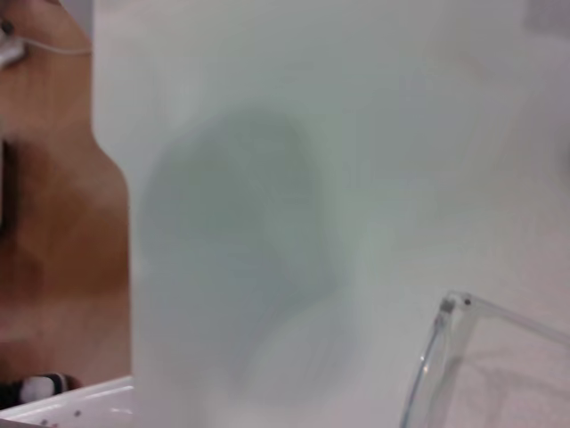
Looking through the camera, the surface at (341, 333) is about 26.6 centimetres away.
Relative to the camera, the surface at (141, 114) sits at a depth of 35.3 centimetres.
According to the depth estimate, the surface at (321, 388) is 25.8 centimetres from the camera.
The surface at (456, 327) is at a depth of 25.5 centimetres.
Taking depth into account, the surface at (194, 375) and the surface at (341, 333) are 7.7 centimetres apart.
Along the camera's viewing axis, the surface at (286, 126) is 32.4 centimetres out.
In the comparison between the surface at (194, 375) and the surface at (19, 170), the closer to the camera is the surface at (194, 375).
